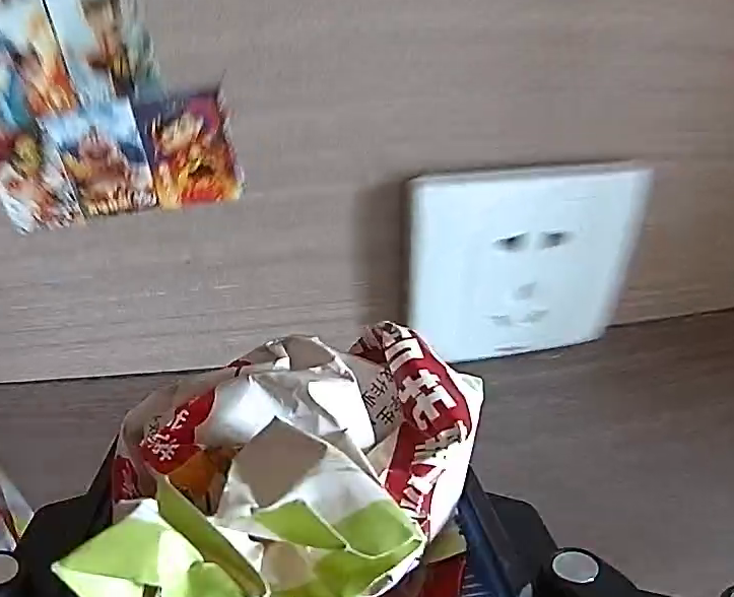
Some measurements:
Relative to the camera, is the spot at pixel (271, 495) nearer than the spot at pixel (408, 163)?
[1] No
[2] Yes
[2]
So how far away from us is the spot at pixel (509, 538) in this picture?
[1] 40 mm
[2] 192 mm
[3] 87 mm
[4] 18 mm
[3]
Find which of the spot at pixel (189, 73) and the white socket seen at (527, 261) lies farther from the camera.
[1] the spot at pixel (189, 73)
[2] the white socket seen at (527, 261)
[2]
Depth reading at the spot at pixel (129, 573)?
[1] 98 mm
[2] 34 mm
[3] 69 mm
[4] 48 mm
[3]
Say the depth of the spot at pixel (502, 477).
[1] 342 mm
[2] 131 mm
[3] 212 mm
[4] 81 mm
[3]
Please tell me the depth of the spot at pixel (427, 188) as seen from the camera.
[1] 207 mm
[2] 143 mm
[1]
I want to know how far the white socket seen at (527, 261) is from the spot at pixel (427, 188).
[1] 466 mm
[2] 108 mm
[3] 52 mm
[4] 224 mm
[3]
